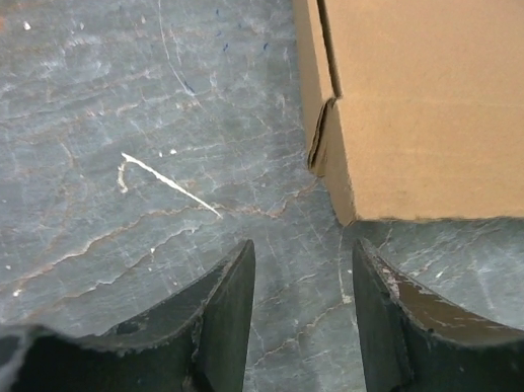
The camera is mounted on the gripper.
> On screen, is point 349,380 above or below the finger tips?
below
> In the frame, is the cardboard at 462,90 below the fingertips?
no
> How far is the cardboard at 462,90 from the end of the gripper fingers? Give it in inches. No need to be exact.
4 in
